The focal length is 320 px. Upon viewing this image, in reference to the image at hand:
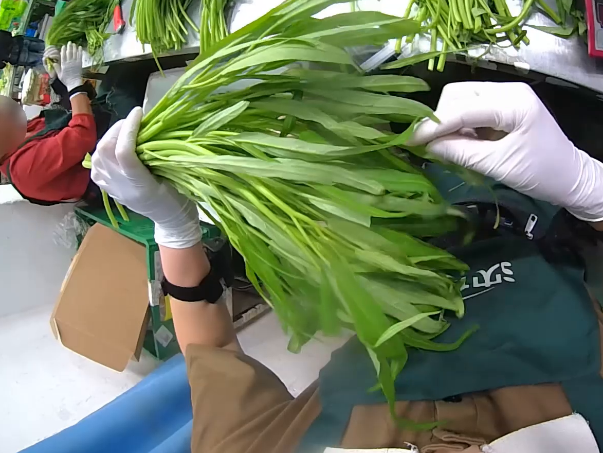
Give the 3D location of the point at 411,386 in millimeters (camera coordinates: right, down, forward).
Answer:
(85, 133, 223)

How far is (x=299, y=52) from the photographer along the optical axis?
6.68 inches

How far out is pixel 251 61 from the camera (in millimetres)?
169

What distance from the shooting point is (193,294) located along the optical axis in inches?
14.14

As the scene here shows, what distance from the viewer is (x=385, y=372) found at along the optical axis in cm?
18.4

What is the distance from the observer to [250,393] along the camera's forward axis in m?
0.286

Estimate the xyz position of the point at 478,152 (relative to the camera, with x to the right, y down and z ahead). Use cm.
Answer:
(11.4, -4.6, 17.6)

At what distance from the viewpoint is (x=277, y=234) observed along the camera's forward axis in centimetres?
20.0

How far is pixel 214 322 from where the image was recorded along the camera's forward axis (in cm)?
37.9

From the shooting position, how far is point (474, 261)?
32.7cm

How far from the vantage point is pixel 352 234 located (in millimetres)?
199
